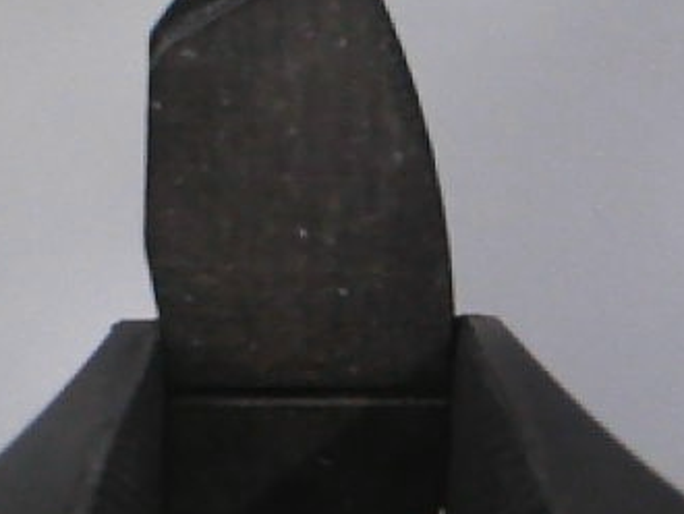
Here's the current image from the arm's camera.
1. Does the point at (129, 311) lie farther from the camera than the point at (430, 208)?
Yep.
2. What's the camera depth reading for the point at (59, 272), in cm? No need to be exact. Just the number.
156
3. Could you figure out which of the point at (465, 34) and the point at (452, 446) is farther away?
point at (465, 34)
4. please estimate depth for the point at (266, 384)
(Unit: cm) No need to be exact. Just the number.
12
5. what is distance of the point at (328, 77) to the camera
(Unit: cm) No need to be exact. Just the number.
12
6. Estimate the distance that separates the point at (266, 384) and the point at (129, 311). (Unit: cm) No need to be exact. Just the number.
139
